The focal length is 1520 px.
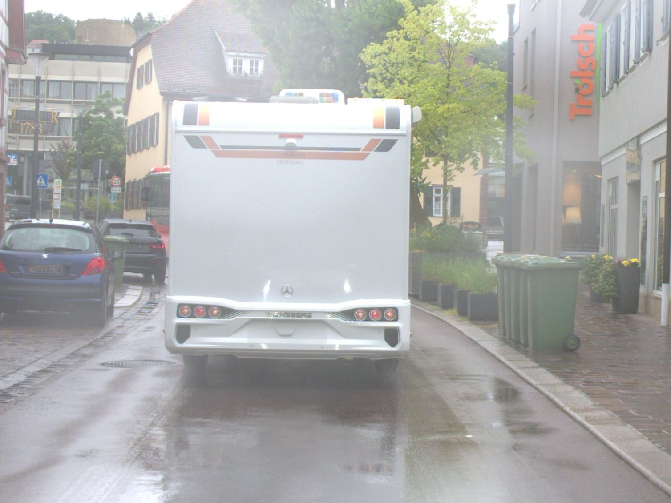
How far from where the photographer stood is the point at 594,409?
12461mm

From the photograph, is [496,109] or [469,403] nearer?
[469,403]

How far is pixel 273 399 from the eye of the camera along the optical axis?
13.5 meters

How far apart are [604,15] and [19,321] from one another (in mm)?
16596

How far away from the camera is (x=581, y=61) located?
1504 inches

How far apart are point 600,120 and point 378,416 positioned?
2597 centimetres

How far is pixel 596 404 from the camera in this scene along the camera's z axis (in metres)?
12.8

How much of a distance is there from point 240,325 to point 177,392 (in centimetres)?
81

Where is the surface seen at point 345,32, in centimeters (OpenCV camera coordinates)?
(23, -533, 3728)

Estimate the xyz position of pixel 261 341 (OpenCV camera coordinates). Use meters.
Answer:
(-0.66, 0.79, 13.58)

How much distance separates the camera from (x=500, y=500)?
336 inches

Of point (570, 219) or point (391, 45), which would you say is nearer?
point (391, 45)

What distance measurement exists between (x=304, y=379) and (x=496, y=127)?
1758 centimetres

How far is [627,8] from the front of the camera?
102ft

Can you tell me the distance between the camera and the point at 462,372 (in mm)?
15555

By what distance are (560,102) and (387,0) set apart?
7.55 m

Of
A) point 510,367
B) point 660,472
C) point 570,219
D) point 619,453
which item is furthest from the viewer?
point 570,219

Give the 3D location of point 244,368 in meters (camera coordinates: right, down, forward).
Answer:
(-0.81, 1.03, 13.57)

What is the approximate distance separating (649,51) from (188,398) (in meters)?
16.8

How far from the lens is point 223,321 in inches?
535

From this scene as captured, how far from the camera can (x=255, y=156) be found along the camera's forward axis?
13.6m

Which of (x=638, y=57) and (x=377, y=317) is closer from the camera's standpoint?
(x=377, y=317)

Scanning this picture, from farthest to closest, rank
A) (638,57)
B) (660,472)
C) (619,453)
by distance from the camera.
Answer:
(638,57), (619,453), (660,472)
